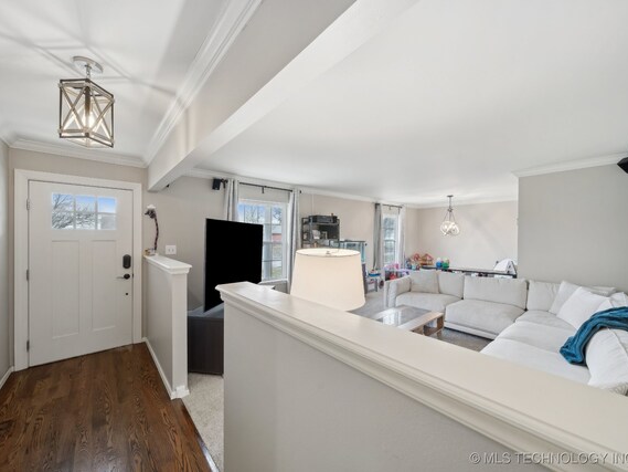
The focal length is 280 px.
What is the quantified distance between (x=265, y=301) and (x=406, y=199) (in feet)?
21.1

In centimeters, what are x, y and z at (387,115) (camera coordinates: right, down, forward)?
(59, -95, 223)

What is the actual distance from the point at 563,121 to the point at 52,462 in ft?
14.5

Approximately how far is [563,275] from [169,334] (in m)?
4.82

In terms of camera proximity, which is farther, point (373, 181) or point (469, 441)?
point (373, 181)

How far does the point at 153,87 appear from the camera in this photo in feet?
6.25

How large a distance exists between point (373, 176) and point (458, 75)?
109 inches

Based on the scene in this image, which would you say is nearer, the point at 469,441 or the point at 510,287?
the point at 469,441

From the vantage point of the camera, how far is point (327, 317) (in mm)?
928

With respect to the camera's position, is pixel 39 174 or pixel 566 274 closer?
pixel 39 174

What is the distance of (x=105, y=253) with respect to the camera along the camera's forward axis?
3.32m

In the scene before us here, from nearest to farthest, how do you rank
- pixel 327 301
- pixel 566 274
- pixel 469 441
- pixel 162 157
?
pixel 469 441
pixel 327 301
pixel 162 157
pixel 566 274

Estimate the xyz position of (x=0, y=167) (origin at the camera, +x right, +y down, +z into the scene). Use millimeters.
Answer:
(-2888, -631, 2625)

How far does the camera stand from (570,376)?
2044 mm

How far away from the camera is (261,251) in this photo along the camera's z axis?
11.9ft

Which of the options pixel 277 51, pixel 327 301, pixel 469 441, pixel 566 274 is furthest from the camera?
pixel 566 274

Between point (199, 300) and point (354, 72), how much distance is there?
136 inches

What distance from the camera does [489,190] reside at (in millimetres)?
5636

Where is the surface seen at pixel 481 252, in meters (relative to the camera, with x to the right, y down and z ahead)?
(4.27, 0.42, 7.12)

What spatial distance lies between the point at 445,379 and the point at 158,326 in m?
3.09

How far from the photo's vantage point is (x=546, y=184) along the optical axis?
3.89 m

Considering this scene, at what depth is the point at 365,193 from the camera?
6.22m

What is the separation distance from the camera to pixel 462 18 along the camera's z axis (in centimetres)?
123
